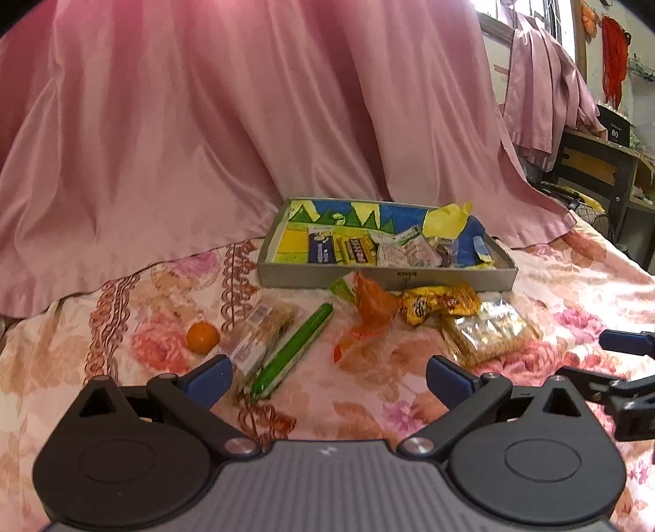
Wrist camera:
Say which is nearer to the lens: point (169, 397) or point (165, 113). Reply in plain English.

Of point (169, 397) and point (165, 113), the one in front from the camera's view is point (169, 397).

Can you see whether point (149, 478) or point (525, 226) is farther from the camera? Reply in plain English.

Seen from the camera, of point (149, 478) and point (525, 226) the further one is point (525, 226).

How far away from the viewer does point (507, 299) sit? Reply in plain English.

From the viewpoint of this photo, point (507, 299) is 35.5 cm away.

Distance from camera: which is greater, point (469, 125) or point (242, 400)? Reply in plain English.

Ranking point (469, 125) and point (242, 400) by depth, the farther comes out as point (469, 125).

